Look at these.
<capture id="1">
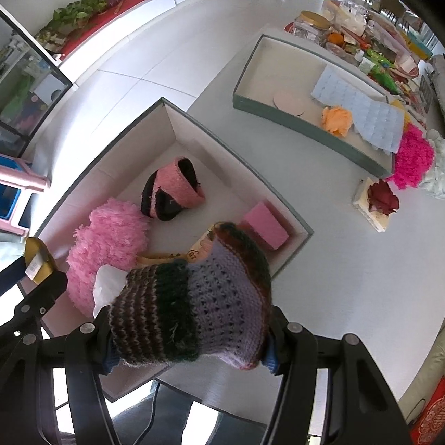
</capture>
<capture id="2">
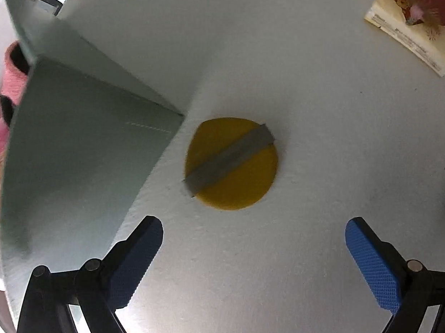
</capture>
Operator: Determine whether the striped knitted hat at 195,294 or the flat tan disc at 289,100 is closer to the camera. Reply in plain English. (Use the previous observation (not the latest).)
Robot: Of the striped knitted hat at 195,294 and the flat tan disc at 289,100, nearest the camera position is the striped knitted hat.
